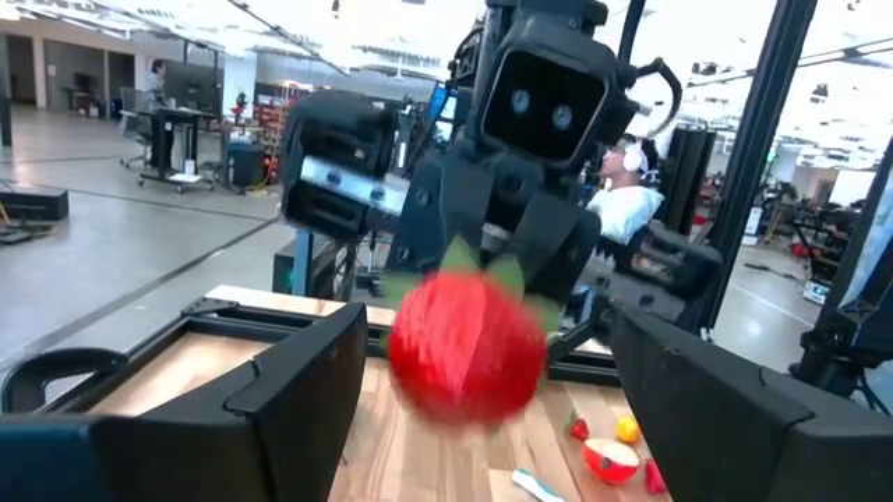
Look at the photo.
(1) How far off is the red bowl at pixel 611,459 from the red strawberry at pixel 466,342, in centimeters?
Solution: Around 45.6 cm.
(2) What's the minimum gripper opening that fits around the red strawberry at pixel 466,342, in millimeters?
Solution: About 31 mm, judging by the image.
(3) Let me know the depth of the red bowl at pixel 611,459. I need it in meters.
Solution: Its depth is about 0.460 m.
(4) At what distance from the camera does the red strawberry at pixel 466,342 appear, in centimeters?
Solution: 8.1 cm or so.
